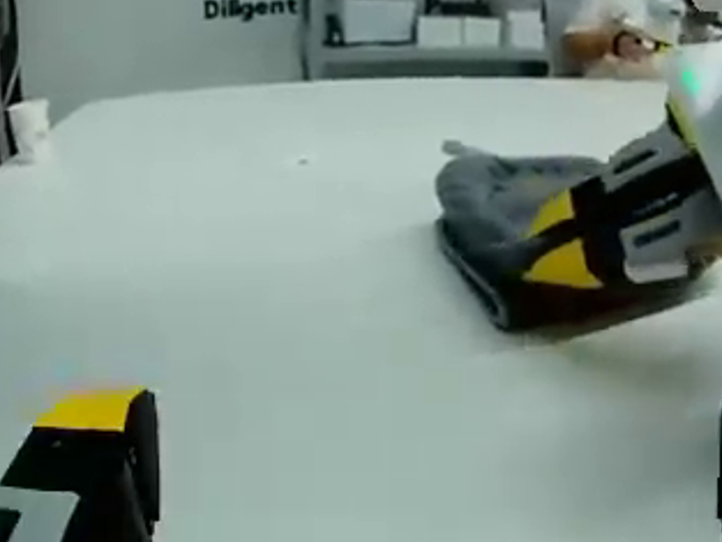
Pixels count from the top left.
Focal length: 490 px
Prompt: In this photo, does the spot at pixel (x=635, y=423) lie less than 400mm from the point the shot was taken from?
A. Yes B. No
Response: A. Yes

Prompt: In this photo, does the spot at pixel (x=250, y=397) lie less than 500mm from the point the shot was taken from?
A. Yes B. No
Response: A. Yes

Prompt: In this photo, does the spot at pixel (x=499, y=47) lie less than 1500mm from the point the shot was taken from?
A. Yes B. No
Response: B. No

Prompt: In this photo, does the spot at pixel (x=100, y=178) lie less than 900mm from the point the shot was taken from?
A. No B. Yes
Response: B. Yes

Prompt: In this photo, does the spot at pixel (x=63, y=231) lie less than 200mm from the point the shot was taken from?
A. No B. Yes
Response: A. No

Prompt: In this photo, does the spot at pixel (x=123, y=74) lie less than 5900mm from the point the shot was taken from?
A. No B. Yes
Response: B. Yes

